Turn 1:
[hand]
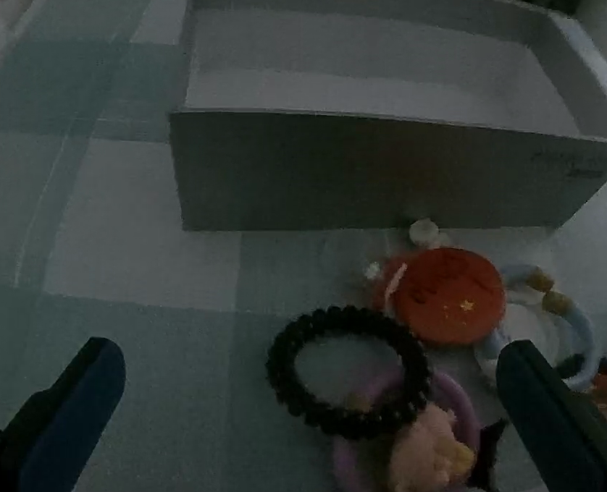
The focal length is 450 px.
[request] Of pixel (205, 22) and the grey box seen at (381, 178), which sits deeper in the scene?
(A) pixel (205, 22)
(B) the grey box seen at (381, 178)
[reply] (A)
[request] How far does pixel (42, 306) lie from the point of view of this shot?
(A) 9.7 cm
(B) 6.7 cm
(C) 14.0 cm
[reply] (C)
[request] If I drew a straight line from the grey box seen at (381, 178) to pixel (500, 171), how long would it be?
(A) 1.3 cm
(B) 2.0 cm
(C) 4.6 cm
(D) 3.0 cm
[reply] (C)
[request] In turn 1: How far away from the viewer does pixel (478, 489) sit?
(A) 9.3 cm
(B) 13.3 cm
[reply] (B)
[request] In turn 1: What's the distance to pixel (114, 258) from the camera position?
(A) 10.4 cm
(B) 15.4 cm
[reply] (B)
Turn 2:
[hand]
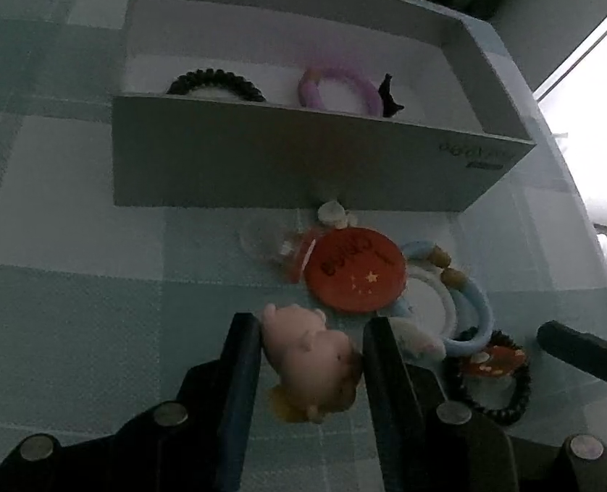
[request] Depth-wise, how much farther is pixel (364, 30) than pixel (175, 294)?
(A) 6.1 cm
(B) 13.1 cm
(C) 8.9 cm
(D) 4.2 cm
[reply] (A)
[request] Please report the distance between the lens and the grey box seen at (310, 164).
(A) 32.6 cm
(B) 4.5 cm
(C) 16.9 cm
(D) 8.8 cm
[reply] (C)
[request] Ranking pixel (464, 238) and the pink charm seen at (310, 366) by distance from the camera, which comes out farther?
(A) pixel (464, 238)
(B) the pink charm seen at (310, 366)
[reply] (A)
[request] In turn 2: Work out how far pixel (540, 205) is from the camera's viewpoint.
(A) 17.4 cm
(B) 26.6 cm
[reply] (B)
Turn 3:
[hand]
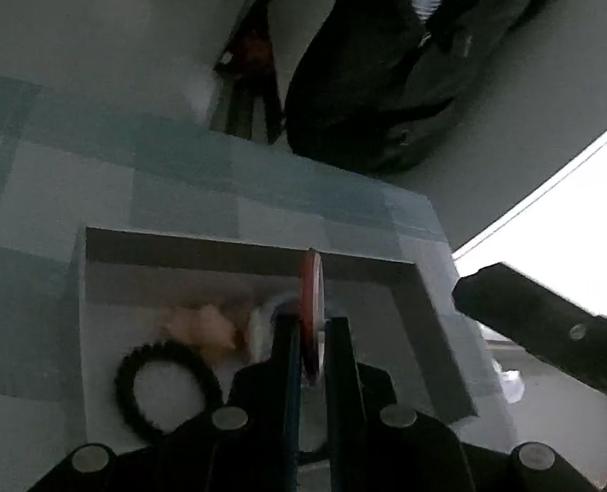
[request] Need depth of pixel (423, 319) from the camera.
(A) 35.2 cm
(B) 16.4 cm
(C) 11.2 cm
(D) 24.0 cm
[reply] (D)
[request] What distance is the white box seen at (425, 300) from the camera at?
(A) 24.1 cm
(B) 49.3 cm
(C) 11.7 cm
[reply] (A)
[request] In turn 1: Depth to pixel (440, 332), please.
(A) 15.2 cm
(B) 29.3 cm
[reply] (A)
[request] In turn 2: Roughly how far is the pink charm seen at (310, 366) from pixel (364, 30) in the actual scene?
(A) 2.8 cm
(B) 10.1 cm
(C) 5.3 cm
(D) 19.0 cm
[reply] (D)
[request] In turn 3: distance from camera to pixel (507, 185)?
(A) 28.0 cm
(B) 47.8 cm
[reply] (B)
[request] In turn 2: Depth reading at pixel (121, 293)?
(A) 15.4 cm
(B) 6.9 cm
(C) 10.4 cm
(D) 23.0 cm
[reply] (A)
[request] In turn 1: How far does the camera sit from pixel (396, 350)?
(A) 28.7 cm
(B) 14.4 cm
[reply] (B)
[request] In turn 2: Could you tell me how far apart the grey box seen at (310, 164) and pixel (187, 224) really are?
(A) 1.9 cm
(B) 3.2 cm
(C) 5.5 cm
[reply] (C)
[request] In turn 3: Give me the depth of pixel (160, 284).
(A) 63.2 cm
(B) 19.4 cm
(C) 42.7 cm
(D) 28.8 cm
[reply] (B)
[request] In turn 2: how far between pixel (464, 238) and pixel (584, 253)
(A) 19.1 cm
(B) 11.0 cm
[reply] (B)
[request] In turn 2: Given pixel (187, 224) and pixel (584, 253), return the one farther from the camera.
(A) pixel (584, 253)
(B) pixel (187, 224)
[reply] (A)
